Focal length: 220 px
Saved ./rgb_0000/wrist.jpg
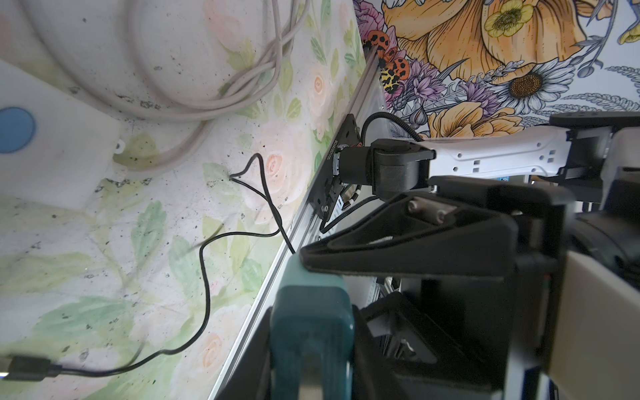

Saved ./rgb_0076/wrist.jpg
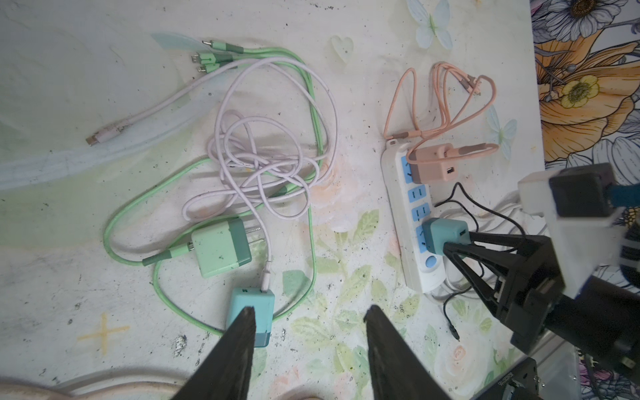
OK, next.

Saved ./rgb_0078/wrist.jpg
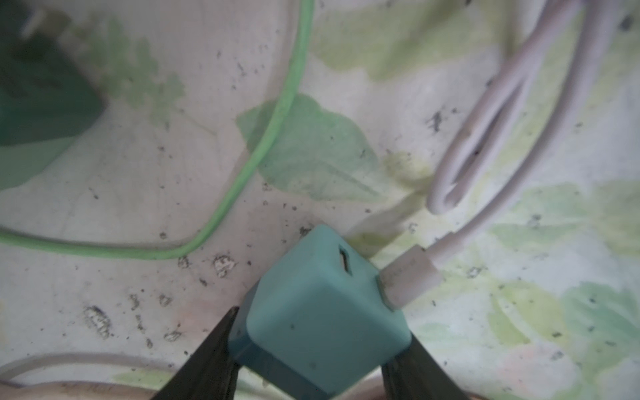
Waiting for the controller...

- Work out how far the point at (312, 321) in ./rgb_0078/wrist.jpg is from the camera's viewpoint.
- 6.5 cm.
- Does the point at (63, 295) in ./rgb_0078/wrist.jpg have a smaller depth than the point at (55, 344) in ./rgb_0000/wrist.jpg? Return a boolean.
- True
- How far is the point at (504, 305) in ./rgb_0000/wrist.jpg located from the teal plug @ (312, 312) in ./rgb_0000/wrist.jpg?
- 7.8 cm.
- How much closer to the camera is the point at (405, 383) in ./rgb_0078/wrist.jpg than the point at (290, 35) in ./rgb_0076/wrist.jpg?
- 19.7 cm.
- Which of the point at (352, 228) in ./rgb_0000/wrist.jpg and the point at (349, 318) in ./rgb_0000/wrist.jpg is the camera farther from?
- The point at (352, 228) in ./rgb_0000/wrist.jpg.
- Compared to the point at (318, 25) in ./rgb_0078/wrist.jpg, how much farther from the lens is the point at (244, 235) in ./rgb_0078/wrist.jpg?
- 2.3 cm.
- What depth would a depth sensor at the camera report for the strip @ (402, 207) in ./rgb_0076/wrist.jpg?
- 30.0 cm.
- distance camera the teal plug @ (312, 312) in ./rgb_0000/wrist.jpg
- 6.8 cm.
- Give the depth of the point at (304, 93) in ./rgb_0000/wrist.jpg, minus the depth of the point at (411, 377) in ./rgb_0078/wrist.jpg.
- 25.4 cm.
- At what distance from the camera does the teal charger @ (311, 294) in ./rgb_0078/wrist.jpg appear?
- 6.3 cm.
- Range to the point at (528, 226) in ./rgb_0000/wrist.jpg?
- 8.9 cm.
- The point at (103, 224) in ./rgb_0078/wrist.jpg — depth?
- 8.7 cm.
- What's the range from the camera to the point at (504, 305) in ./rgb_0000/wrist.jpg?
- 8.8 cm.
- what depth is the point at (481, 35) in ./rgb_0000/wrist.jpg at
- 44.5 cm.
